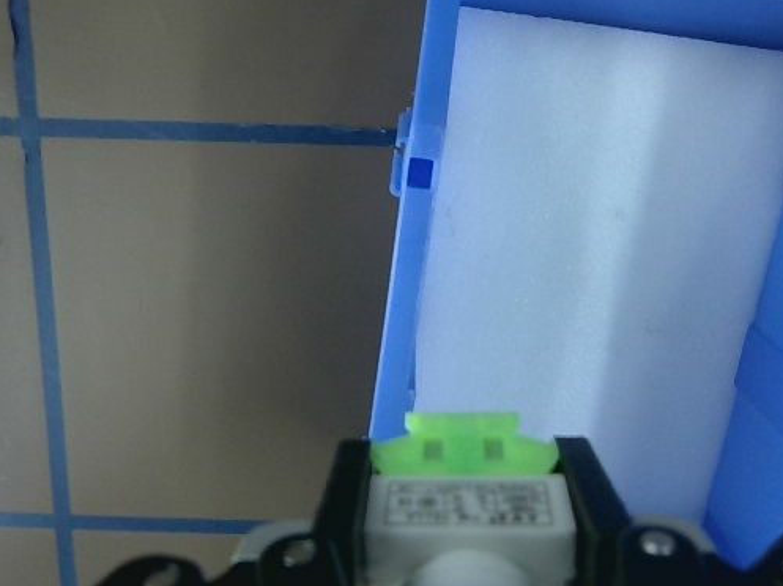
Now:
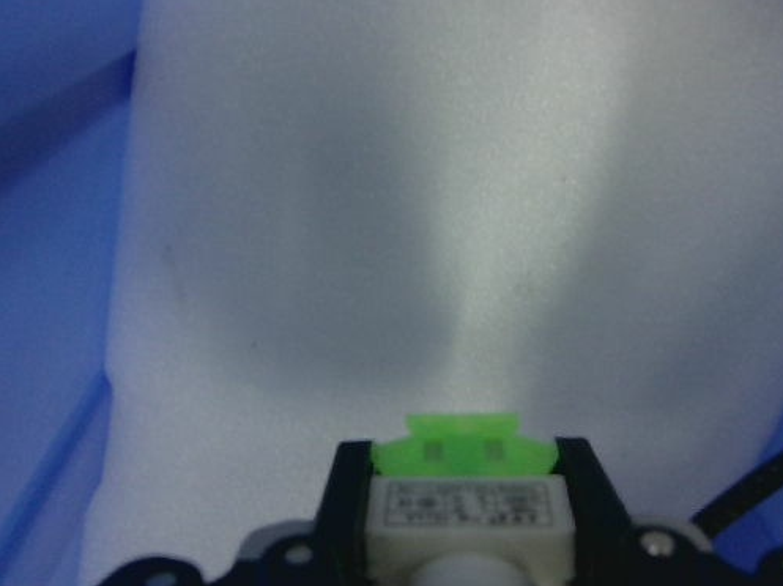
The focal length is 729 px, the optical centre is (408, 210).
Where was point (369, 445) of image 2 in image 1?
on the gripper
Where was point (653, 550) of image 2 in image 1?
on the gripper
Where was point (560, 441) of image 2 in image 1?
on the gripper
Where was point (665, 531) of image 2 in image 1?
on the gripper
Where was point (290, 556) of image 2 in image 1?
on the gripper
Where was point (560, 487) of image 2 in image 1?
on the gripper
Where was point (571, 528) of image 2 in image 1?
on the gripper
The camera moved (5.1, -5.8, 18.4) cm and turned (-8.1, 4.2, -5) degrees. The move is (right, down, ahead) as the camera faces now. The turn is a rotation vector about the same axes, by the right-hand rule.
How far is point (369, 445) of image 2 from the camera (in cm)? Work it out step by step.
In image 1: it moves with the camera, so can't triangulate
Depth by eye: about 15.5 cm
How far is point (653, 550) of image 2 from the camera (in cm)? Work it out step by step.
In image 1: it moves with the camera, so can't triangulate
Depth by eye: about 10.9 cm
